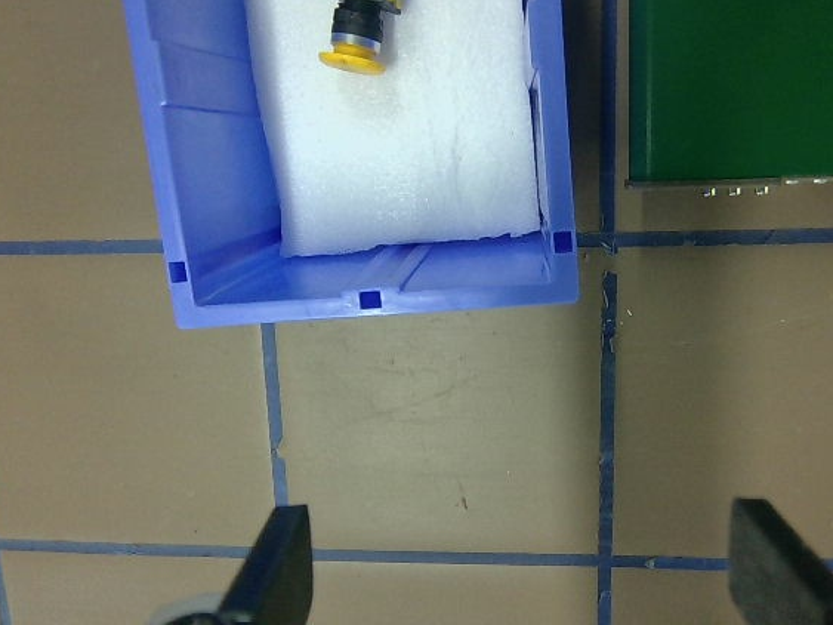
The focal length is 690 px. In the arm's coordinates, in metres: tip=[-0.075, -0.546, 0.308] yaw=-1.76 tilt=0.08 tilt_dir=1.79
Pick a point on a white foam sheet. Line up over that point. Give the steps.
White foam sheet: at (413, 154)
Going straight down, the gripper lands at: (515, 290)
Gap right in the picture ≈ -0.061 m
Gap up in the picture ≈ 0.091 m
Picture right, in the arm's axes = (cos(yaw), sin(yaw)) = (cos(-1.76), sin(-1.76)) = (-0.188, -0.982)
Picture up, in the arm's axes = (-sin(yaw), cos(yaw)) = (0.982, -0.188)
Move = gap right * picture right + gap up * picture up = -0.061 * (-0.188, -0.982) + 0.091 * (0.982, -0.188) = (0.101, 0.043) m
Target = tip + move = (-0.075, -0.546) + (0.101, 0.043) = (0.026, -0.503) m
Length of the move = sqrt(0.101^2 + 0.043^2) = 0.110 m
Lined up before the move (within 0.02 m)? 0.110 >= 0.02, so no
